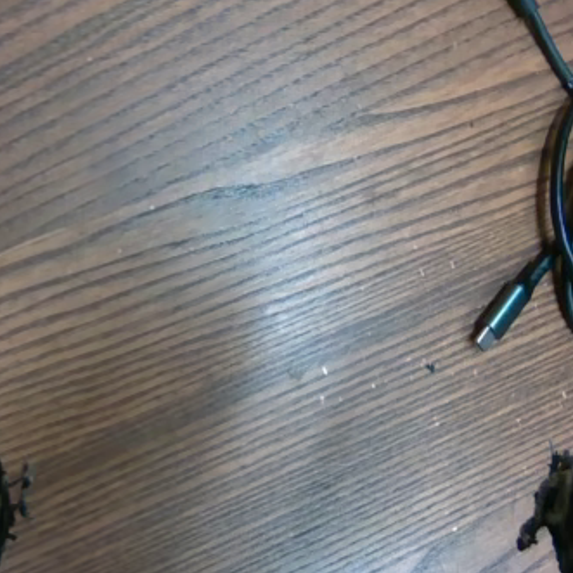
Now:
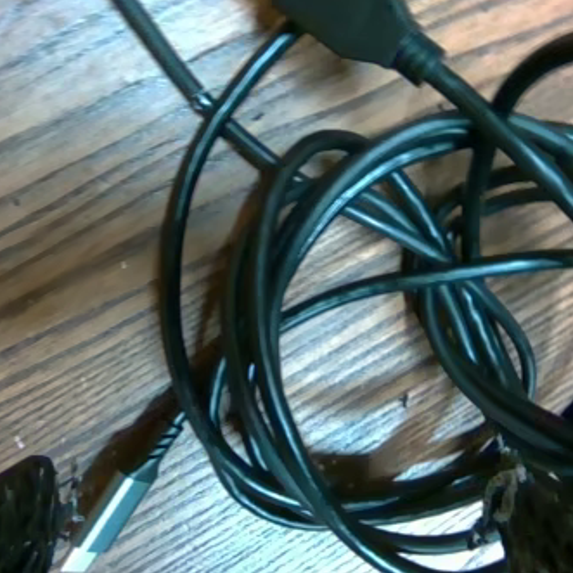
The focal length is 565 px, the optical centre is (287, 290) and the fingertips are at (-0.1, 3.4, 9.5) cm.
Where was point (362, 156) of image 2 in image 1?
out of view
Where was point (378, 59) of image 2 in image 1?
out of view
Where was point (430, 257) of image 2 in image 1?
out of view
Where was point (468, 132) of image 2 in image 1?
out of view
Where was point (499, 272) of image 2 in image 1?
out of view
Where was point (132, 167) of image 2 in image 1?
[530, 115]
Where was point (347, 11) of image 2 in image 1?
out of view
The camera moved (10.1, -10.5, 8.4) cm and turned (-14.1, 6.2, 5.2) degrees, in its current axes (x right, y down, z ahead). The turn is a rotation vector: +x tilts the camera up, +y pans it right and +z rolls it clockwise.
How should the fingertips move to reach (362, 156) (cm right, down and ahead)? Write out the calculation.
In image 1: out of view, so can't triangulate
Depth ~ 11.7 cm
Right of the camera = (x - centre x) * depth / focal length = (362 - 287) * 11.7 / 565 = 1.6 cm
Down from the camera = (y - centre y) * depth / focal length = (156 - 290) * 11.7 / 565 = -2.8 cm
Offset = (right, down, depth) - fingertips = (1.6, -2.8, 11.7) - (-0.1, 3.4, 9.5) = (1.7, -6.2, 2.2) cm
Would closing now pinch that exact spot? no
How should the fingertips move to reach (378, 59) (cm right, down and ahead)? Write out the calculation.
In image 1: out of view, so can't triangulate
Depth ~ 10.8 cm
Right of the camera = (x - centre x) * depth / focal length = (378 - 287) * 10.8 / 565 = 1.7 cm
Down from the camera = (y - centre y) * depth / focal length = (59 - 290) * 10.8 / 565 = -4.4 cm
Offset = (right, down, depth) - fingertips = (1.7, -4.4, 10.8) - (-0.1, 3.4, 9.5) = (1.8, -7.8, 1.3) cm
Would closing now pinch that exact spot? no
